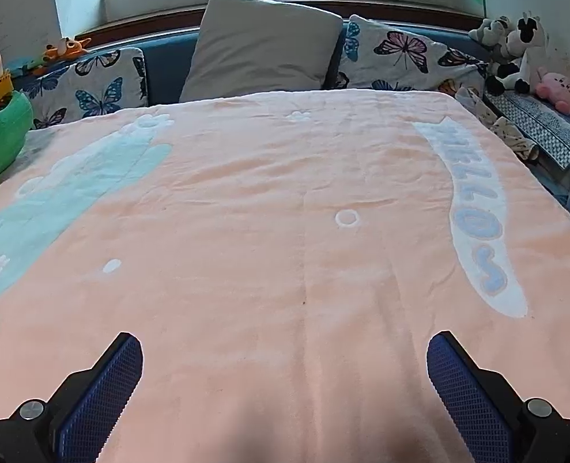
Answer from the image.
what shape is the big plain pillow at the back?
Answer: it's roughly square.
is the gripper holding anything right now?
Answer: no, its fingers are open and there's nothing between them.
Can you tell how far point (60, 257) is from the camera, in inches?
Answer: Approx. 12.6 inches.
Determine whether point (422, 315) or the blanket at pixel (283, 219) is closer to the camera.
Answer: Point (422, 315).
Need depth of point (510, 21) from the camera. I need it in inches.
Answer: Approx. 45.2 inches.
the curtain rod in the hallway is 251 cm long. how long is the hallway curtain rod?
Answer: 251 cm
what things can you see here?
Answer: a peach blanket, pillows, stuffed toys, a green object and gripper fingers
